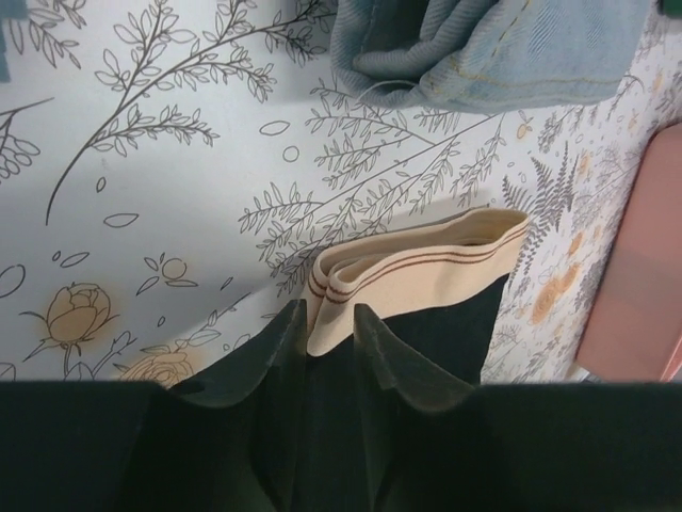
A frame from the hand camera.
I need to know: is the surface at (x=205, y=201) over 7 inches from the camera? -> nope
Compute the depth of the surface at (x=498, y=211) in camera coordinates. (Unit: inches) Reply in plain English. -> The depth is 8.9 inches.
Depth to the surface at (x=268, y=230), please. (Unit: inches) Reply in plain English. -> Roughly 6.0 inches.
Please tell me the depth of the surface at (x=535, y=214) as seen from the camera. (Unit: inches) Reply in plain English. -> Its depth is about 11.4 inches.
Can you tell me which is farther away, the surface at (x=535, y=403) or the surface at (x=613, y=216)? Reply in plain English. -> The surface at (x=613, y=216).
Say the depth of the surface at (x=542, y=214). (Unit: inches) Reply in plain English. -> 11.7 inches from the camera.
What's the distance between the surface at (x=498, y=211) and the surface at (x=535, y=214) in inches? Reply in plain English. -> About 3.2 inches, straight-line.
